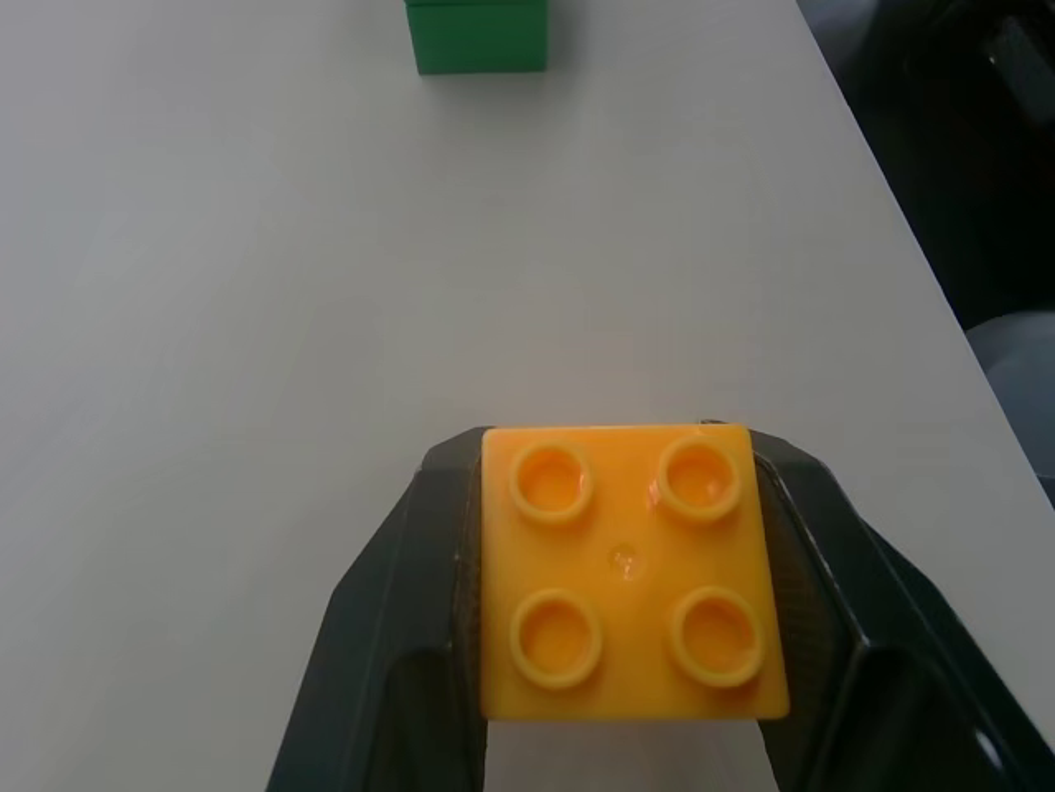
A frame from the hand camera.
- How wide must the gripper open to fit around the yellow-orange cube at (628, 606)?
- The yellow-orange cube at (628, 606): about 3.2 cm.
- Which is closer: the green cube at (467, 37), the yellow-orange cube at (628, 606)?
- I'd say the yellow-orange cube.
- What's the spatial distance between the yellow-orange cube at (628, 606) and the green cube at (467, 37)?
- Around 13.9 cm, point to point.
